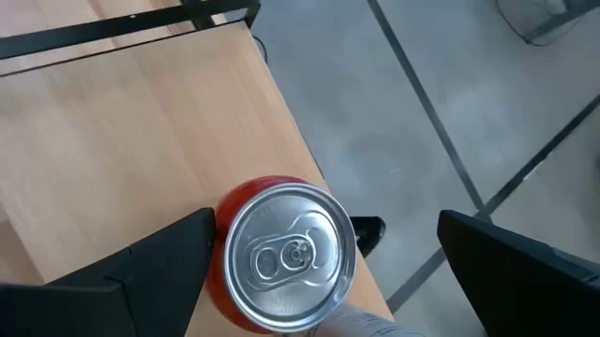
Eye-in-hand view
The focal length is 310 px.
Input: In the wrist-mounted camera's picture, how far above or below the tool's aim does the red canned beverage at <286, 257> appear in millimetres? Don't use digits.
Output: Down by fourteen millimetres
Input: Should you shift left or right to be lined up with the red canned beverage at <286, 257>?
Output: Left
